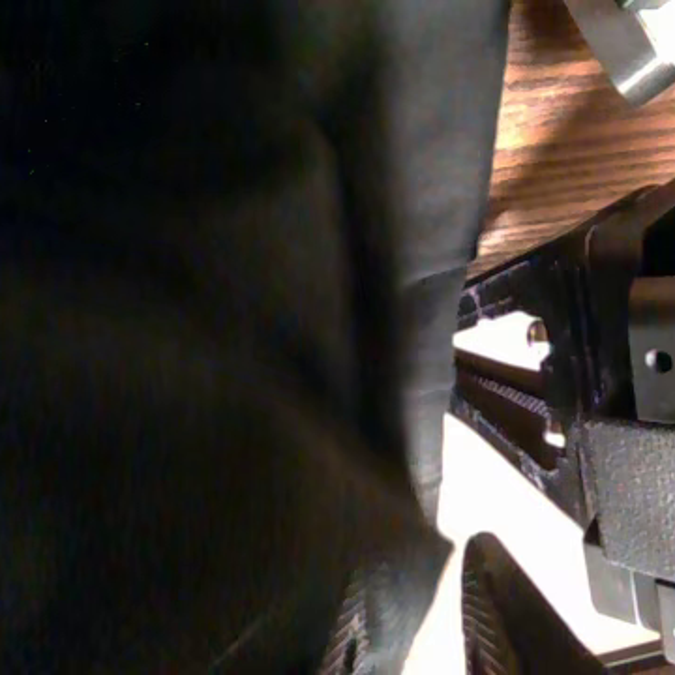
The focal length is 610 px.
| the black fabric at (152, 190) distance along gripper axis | 2.6 inches |
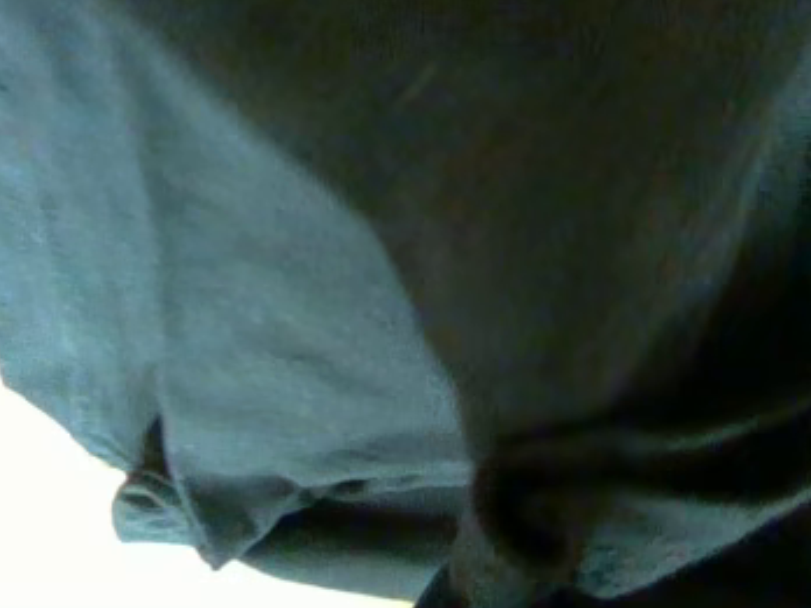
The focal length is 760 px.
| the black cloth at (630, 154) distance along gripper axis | 2.1 inches |
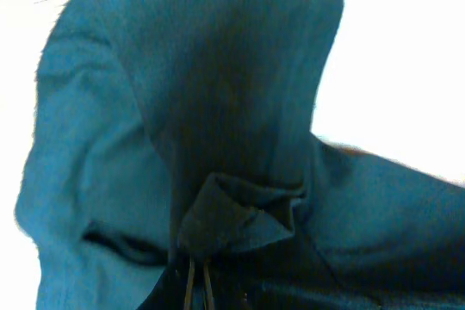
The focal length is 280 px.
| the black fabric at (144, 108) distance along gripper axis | 3.4 inches |
